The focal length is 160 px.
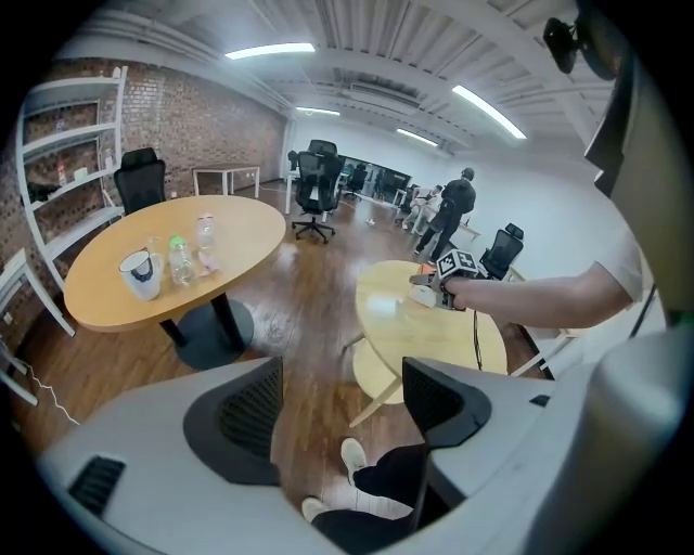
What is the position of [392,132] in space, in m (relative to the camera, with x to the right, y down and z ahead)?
(1.433, -4.483, 4.155)

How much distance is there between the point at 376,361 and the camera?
2.525 ft

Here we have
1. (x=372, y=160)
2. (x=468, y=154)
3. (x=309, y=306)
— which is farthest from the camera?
(x=372, y=160)

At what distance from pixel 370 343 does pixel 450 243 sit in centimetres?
465.9

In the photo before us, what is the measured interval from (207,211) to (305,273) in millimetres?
1067

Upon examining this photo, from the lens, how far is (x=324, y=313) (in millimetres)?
1287

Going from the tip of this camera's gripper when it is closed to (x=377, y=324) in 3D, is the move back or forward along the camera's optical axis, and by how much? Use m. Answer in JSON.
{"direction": "forward", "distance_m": 0.297}

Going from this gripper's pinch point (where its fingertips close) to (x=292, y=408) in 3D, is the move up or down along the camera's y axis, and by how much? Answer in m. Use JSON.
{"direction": "down", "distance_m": 0.664}

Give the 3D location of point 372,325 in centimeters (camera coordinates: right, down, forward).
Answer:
(6.5, 13.1, 40.1)

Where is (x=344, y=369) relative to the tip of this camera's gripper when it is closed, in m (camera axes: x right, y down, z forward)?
(-0.024, 0.558, 0.855)

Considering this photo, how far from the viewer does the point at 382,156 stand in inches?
184.13

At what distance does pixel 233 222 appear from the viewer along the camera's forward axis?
1.976 feet

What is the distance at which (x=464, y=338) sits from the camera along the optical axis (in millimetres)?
432

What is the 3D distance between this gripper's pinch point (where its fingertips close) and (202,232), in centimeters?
61.7

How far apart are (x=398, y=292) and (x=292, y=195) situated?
435.3 centimetres

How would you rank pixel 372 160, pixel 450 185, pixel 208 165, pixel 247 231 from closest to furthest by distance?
pixel 247 231, pixel 450 185, pixel 208 165, pixel 372 160

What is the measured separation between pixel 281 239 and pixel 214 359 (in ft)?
2.843

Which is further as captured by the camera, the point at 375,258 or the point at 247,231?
the point at 375,258

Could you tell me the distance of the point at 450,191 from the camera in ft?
6.749

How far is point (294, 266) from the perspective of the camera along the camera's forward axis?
1.677 metres

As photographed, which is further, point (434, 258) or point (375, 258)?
point (434, 258)

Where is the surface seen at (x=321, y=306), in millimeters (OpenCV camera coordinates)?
(-210, 270, 1341)

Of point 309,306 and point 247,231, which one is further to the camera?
point 309,306

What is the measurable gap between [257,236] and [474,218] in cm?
433.6

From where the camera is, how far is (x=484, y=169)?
2.775 metres

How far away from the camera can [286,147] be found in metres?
4.865

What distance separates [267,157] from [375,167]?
11.793ft
